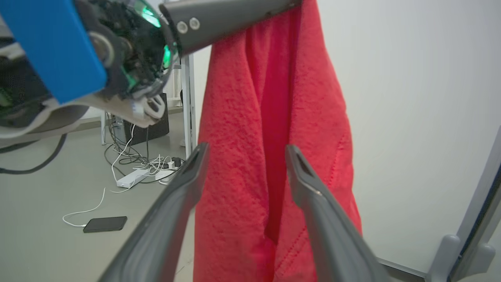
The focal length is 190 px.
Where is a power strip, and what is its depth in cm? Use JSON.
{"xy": [136, 178], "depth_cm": 120.2}
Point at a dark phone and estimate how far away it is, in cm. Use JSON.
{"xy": [105, 224], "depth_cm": 85.0}
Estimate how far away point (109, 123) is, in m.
1.844
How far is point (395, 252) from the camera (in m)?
0.616
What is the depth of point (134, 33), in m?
0.068
